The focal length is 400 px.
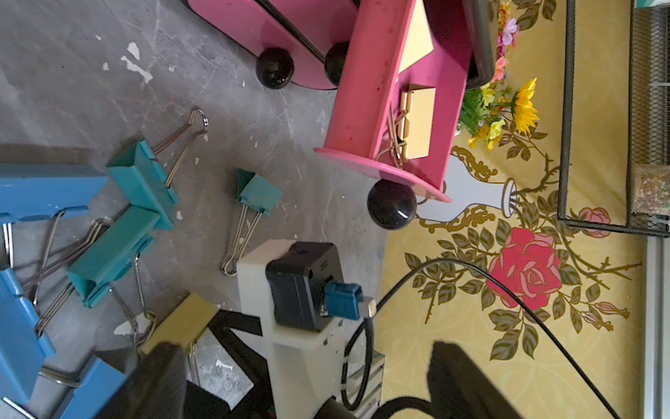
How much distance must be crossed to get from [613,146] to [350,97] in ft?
2.260

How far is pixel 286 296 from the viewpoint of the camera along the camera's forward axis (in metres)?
0.193

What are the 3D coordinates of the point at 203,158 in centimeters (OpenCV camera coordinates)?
(-9.8, -3.6, 28.7)

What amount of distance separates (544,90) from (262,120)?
0.605m

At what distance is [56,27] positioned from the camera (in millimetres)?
175

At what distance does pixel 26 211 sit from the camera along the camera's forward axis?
6.88 inches

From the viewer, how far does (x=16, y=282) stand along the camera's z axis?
171 millimetres

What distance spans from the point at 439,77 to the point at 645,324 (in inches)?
21.67

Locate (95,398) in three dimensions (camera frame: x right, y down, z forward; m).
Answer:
(-0.133, 0.096, 0.228)

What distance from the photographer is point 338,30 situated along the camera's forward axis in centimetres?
24.4

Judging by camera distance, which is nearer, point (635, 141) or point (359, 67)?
point (359, 67)

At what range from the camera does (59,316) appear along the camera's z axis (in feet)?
0.681

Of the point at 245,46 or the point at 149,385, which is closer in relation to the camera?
the point at 149,385

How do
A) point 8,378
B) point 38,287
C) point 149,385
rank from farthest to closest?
point 38,287
point 8,378
point 149,385

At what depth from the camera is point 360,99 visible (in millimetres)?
178

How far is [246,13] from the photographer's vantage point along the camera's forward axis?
236 mm

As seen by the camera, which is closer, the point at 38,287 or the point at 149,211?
the point at 38,287

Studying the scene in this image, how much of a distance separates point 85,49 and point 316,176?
0.297 metres

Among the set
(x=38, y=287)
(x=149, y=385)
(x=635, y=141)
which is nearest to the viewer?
(x=149, y=385)

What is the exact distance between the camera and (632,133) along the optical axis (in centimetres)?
61.0

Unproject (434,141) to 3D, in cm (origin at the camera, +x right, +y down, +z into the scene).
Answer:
(7.9, -5.3, 32.5)

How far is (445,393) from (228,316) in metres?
0.231

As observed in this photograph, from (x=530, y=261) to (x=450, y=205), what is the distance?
15.4 centimetres
